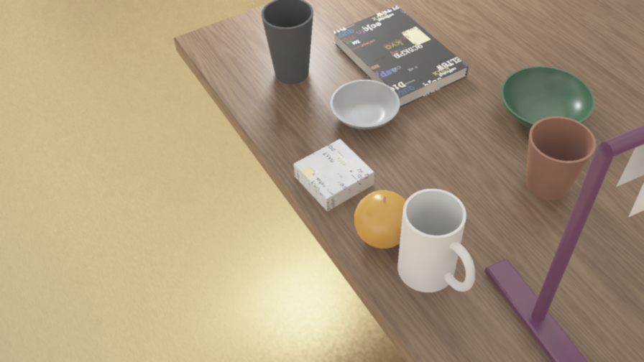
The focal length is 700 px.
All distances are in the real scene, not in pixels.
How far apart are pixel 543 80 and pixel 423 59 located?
17.6 centimetres

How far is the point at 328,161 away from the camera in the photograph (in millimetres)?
913

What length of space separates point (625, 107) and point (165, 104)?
1.295 meters

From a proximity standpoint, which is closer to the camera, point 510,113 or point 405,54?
point 510,113

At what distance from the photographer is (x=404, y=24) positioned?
110.5 centimetres

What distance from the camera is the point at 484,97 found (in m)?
1.023

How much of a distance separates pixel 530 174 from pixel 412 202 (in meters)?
0.198

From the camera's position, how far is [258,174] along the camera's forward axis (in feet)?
5.820

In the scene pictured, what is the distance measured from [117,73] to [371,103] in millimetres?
1246

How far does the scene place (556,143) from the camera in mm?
897

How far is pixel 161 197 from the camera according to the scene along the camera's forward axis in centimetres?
173.3

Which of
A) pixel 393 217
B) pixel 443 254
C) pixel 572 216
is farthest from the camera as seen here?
pixel 393 217

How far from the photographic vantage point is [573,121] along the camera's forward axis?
34.17 inches

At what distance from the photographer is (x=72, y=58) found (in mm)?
2096

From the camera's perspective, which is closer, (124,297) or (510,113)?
(510,113)

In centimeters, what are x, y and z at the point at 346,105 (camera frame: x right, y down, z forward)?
(3.5, -10.8, 101.0)

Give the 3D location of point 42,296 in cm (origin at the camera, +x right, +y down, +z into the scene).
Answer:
(-62.0, 25.8, 155.3)

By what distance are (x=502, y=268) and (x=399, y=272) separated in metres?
0.120

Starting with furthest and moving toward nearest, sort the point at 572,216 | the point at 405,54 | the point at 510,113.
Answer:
the point at 405,54 → the point at 510,113 → the point at 572,216

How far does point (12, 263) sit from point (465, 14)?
115.4cm

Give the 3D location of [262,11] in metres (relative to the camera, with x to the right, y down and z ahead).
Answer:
(-0.084, -0.239, 0.989)

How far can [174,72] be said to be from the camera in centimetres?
204.3

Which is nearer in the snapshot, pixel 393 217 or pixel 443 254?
pixel 443 254
